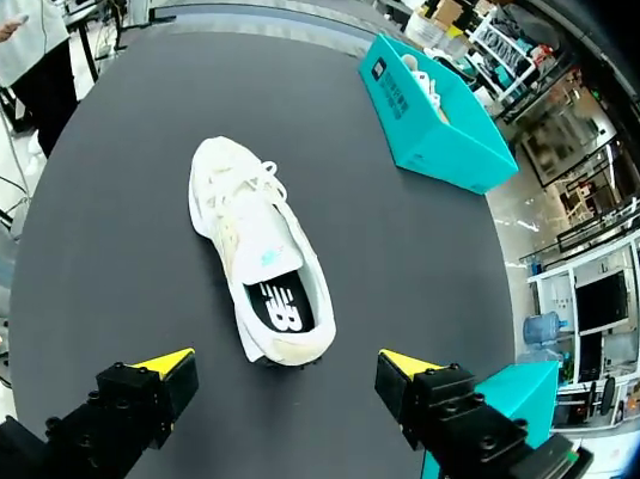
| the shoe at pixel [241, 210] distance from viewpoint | 22.8 cm. |
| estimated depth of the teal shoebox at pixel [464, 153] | 35.1 cm. |
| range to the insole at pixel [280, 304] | 22.4 cm. |
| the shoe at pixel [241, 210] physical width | 7.9 cm. |
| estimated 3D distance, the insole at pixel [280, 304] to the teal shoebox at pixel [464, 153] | 43.3 cm. |
